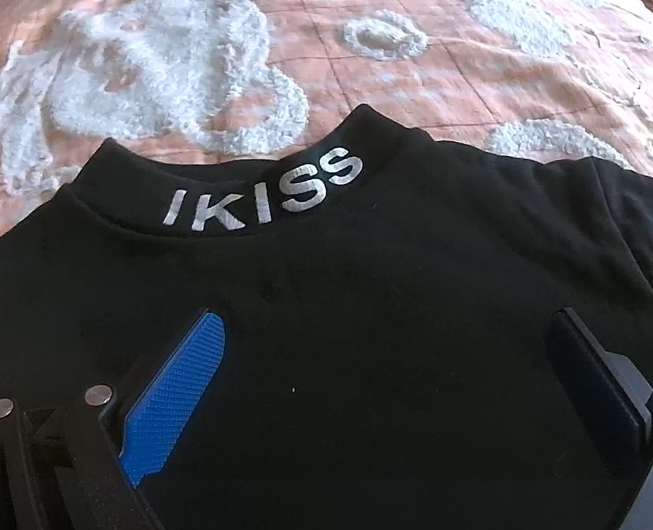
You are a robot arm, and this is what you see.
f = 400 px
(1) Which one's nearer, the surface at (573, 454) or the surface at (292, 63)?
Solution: the surface at (573, 454)
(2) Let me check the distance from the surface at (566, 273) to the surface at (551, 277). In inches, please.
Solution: Around 0.3 inches.
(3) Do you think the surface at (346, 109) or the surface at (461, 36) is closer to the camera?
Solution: The surface at (346, 109) is closer to the camera.
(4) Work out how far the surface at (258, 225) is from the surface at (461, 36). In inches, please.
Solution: They're about 8.4 inches apart.
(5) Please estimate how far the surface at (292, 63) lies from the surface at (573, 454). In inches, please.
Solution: 10.2 inches
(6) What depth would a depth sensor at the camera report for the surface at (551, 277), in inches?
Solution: 5.7 inches.
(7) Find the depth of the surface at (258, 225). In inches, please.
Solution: The depth is 6.3 inches.
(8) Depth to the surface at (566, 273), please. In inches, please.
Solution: Approximately 5.7 inches.
